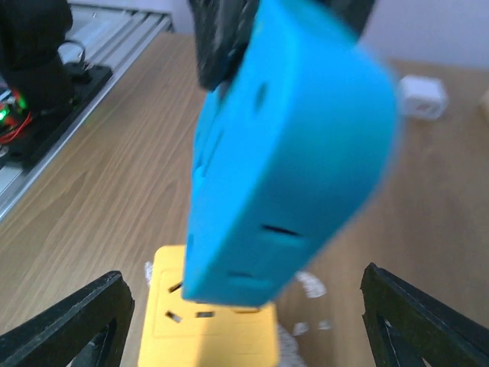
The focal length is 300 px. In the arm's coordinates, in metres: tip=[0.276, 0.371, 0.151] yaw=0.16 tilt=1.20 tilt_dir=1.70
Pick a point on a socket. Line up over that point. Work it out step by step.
Socket: pixel (189, 334)
Going straight down, the gripper lands at: (247, 287)
Gap right in the image ≈ -0.023 m
Gap up in the image ≈ -0.001 m
Image right, in the arm's axes = (cos(yaw), sin(yaw)) = (cos(0.16), sin(0.16)) = (0.987, 0.159)
Image up, in the arm's axes = (-sin(yaw), cos(yaw)) = (-0.159, 0.987)
Move = gap right * image right + gap up * image up = -0.023 * (0.987, 0.159) + (-0.001) * (-0.159, 0.987) = (-0.023, -0.005) m
Target = tip + move = (0.276, 0.371) + (-0.023, -0.005) = (0.253, 0.366) m
Length of the move = sqrt((-0.023)^2 + (-0.005)^2) = 0.024 m
Lined up before moving (within 0.02 m)? 0.024 >= 0.02, so no
